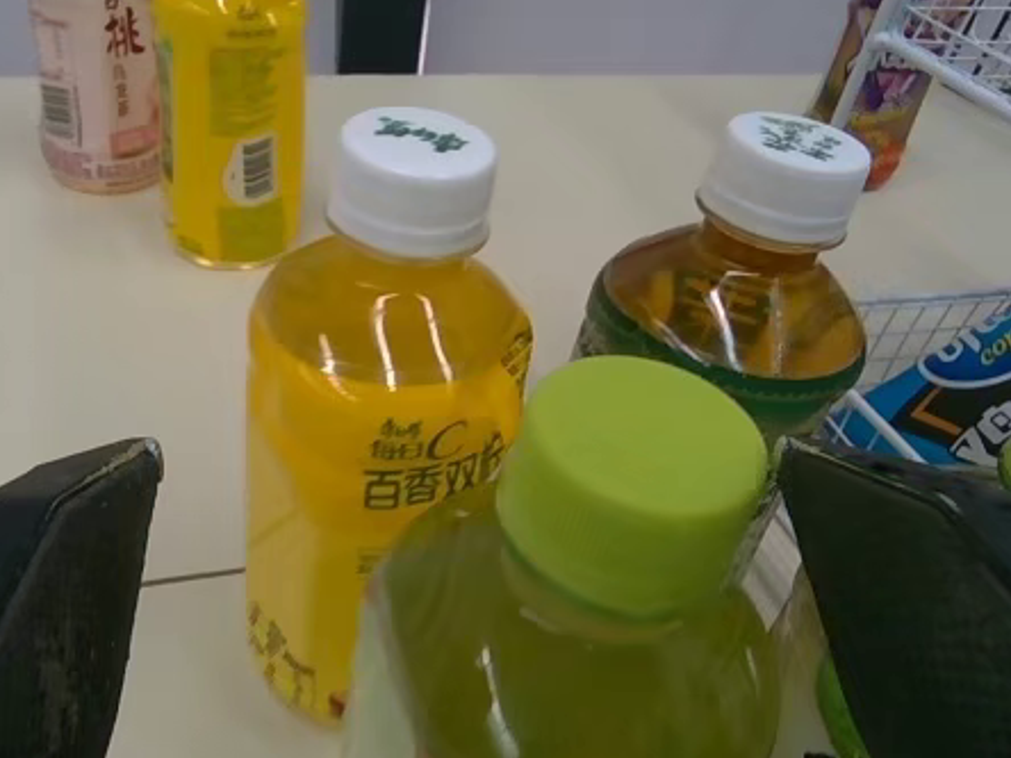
Prompt: For the white cap seen at column 784, row 180 to end up horizontally centred in the image, which way sideways does it need to move? Answer in JSON.
Response: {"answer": "left"}

Prompt: Considering only the vertical axis of the image, is the green-labelled bottle seen at column 561, row 727 down or up from the white cap seen at column 784, row 180? Answer in JSON.
Response: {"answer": "down"}

Prompt: When the white cap seen at column 784, row 180 is the comparison point, does the green-labelled bottle seen at column 561, row 727 sit closer to the camera or farther from it? Answer in JSON.
Response: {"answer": "closer"}

Prompt: Imagine someone sliding the green-labelled bottle seen at column 561, row 727 over to the white cap seen at column 784, row 180. Right or left, in the image? Answer in JSON.
Response: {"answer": "right"}

Prompt: Does the white cap seen at column 784, row 180 measure under 1.4 centimeters across? Answer in JSON.
Response: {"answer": false}

